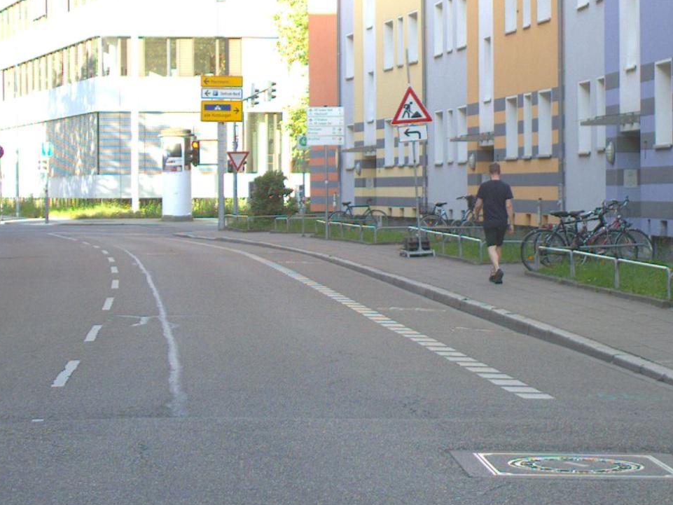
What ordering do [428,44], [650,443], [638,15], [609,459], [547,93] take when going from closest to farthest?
[609,459], [650,443], [638,15], [547,93], [428,44]

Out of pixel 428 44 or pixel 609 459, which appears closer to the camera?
pixel 609 459

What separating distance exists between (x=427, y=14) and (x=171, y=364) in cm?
4647

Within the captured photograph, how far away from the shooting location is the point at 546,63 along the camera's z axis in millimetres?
50942

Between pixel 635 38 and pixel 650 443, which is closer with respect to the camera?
pixel 650 443

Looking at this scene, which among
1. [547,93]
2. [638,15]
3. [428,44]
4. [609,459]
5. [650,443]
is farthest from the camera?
[428,44]

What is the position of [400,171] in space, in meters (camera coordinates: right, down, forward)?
(1.87, -2.33, 69.68)

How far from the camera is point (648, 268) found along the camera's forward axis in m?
34.1

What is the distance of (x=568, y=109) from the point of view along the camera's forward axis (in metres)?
49.8

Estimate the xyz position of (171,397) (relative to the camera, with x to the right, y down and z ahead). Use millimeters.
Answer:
(-1152, 1004, 16758)

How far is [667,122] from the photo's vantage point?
3948 cm

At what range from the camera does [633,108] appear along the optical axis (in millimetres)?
42612

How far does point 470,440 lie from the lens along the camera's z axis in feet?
46.1

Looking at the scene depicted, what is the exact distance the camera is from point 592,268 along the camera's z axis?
3426cm

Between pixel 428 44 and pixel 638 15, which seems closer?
pixel 638 15

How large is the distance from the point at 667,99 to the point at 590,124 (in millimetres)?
7386

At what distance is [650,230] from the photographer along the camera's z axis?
125 ft

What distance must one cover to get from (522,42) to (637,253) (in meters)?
16.6

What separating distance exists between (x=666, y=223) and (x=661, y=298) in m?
10.6

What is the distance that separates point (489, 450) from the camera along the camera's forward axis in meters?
13.7

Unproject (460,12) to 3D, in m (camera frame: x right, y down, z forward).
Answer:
(3.22, -6.20, 62.36)

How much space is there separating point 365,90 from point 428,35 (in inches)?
378

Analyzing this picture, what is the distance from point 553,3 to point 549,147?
3.05 m
